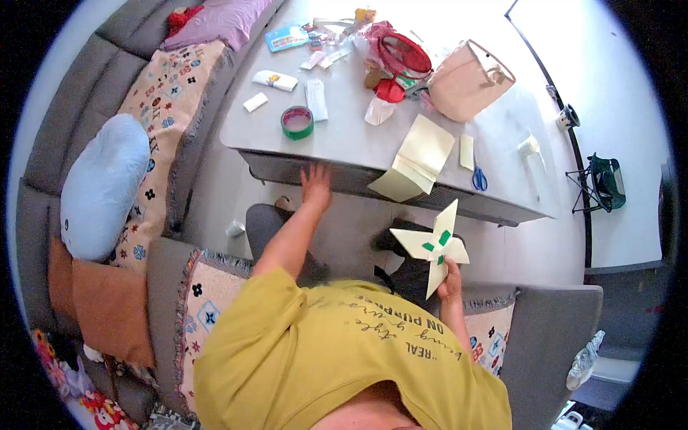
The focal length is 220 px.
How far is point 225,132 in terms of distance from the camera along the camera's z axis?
1.832ft

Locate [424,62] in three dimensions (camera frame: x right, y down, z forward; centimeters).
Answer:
(20.8, -38.0, 42.4)

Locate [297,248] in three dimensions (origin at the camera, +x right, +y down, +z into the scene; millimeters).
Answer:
(-85, 64, 417)

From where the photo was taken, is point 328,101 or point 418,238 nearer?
point 418,238

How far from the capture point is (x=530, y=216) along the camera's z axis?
2.789 ft

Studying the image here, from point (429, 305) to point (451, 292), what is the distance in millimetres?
68

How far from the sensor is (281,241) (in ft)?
1.338

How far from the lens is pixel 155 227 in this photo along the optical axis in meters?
0.667

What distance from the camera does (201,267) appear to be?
0.574 metres

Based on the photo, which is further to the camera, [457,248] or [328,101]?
[328,101]

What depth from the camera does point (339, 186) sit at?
62.0cm

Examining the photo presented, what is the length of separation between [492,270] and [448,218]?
3.499 feet

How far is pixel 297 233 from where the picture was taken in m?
0.435

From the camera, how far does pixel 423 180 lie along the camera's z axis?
56.3 cm

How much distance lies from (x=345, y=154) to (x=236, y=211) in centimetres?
77.1

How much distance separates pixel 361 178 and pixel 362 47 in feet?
1.433

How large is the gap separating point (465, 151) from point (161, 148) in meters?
1.119

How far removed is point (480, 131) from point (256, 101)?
0.764 m

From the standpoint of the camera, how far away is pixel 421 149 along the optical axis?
1.890 feet

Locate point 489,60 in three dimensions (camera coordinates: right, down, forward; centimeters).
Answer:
(43.9, -45.8, 41.6)
